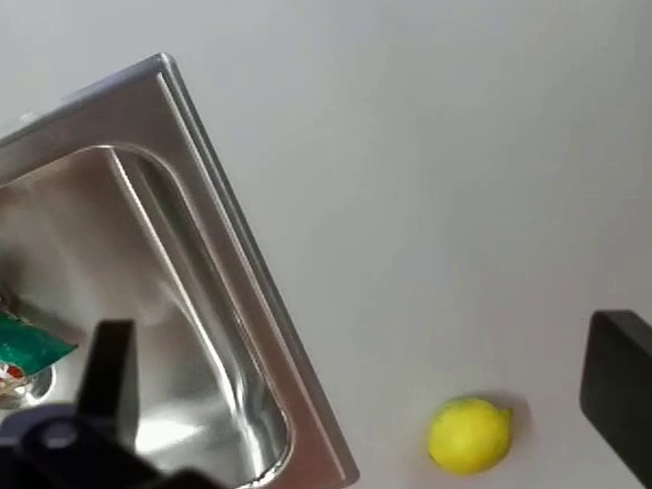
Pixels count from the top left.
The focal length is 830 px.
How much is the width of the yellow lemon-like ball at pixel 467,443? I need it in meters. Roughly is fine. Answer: 0.06 m
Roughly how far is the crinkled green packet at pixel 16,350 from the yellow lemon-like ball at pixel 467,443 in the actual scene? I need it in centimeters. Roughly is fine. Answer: 35 cm
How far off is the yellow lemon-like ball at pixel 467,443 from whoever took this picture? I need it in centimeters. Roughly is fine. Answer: 61 cm
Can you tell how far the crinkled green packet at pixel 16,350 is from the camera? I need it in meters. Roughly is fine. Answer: 0.65 m
